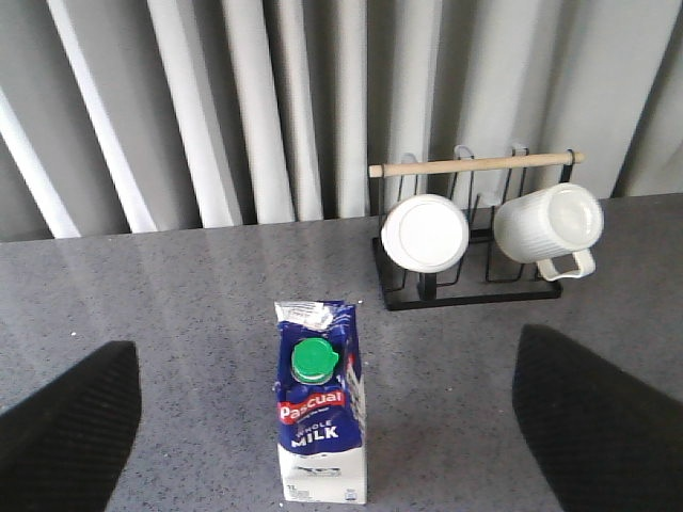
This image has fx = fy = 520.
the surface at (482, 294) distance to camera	68.1 centimetres
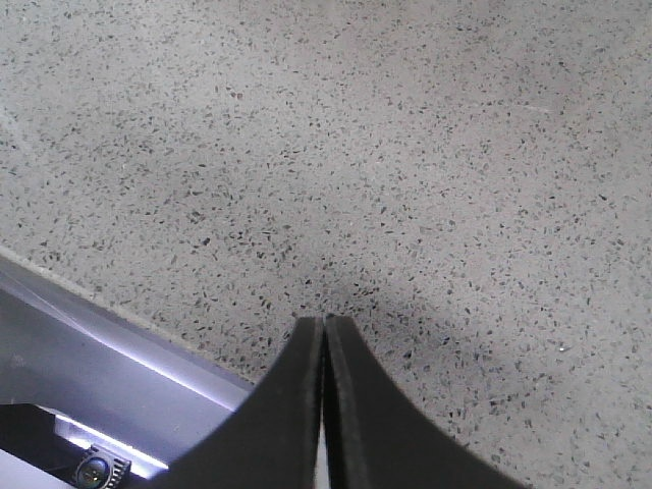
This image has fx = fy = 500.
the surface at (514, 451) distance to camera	19.6 centimetres
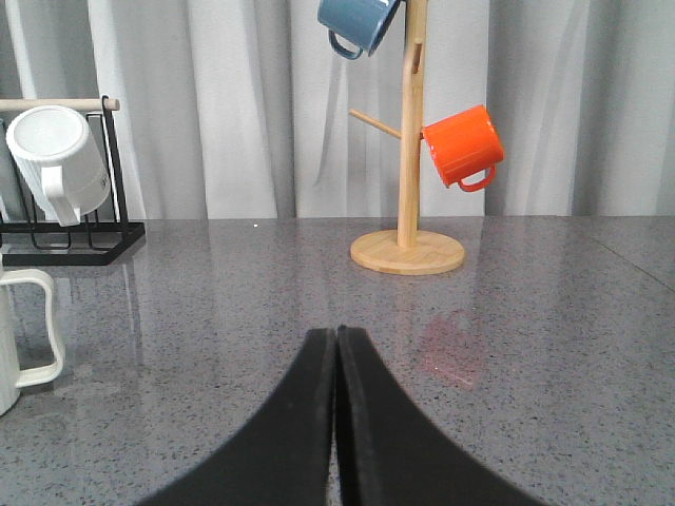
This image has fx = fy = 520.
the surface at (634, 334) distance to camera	42.6 centimetres
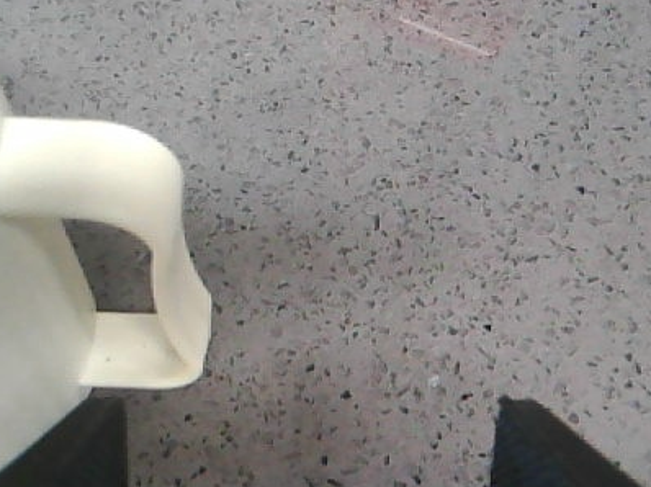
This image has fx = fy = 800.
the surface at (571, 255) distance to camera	21.9 centimetres
